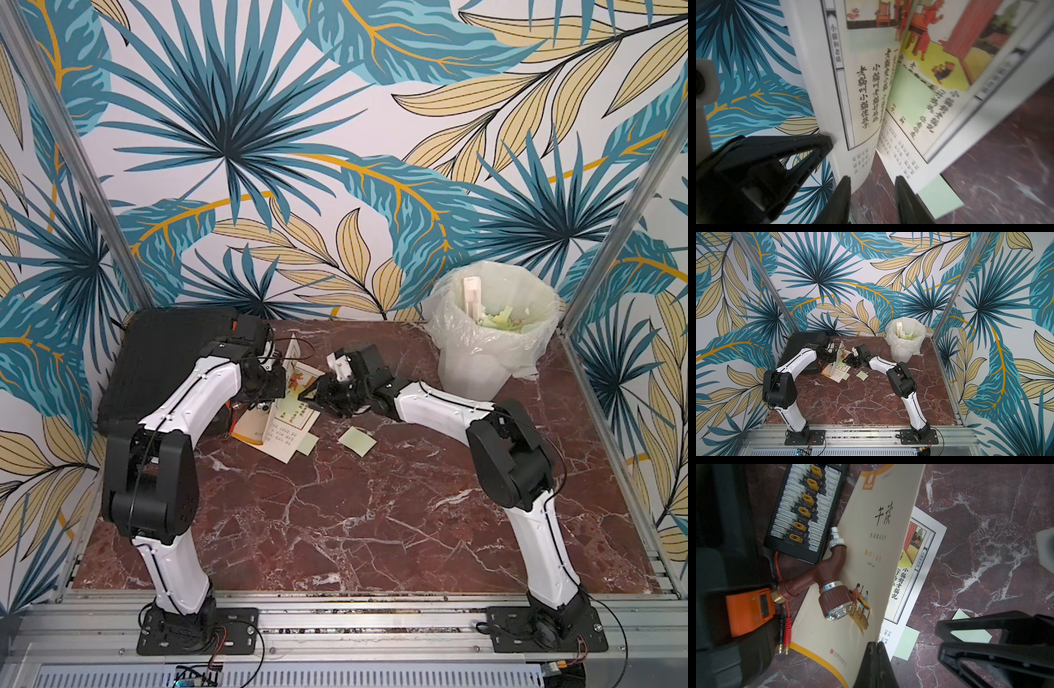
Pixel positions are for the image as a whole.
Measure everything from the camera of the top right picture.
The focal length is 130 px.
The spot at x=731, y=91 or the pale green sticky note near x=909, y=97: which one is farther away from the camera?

spot at x=731, y=91

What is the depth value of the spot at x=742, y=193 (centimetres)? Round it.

10

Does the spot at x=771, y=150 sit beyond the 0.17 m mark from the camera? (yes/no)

no

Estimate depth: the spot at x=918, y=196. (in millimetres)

175

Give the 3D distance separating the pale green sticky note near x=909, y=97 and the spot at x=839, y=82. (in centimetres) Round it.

10

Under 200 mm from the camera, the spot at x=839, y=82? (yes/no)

yes

